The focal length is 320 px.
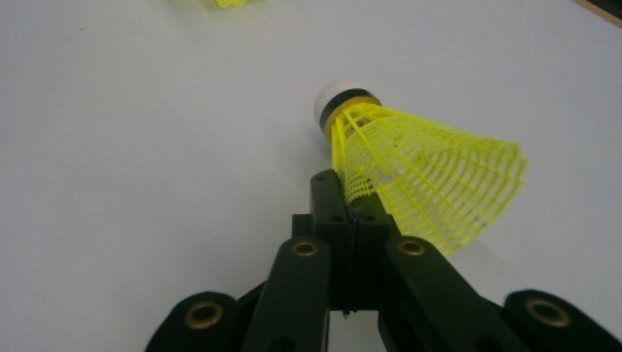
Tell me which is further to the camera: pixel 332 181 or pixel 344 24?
pixel 344 24

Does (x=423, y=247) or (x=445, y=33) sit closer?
(x=423, y=247)

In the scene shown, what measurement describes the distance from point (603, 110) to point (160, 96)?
299 millimetres

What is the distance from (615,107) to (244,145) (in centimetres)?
27.7

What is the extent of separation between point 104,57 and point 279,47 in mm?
93

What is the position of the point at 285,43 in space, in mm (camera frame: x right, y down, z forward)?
(-15, -83, 196)

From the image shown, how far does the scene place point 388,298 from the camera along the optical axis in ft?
0.239

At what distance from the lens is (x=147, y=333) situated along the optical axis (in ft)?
0.339

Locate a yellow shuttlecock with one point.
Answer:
[410,166]

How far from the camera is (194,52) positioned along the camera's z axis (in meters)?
0.176

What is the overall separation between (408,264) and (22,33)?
8.22 inches

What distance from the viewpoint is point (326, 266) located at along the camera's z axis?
2.60 inches

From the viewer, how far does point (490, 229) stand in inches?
6.06

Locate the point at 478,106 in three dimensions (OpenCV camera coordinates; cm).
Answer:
(10.9, -4.5, 20.3)

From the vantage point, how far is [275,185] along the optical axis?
0.142 m

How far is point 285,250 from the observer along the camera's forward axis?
0.234 ft

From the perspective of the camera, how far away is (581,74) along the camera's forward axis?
0.833 ft

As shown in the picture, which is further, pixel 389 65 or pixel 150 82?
pixel 389 65
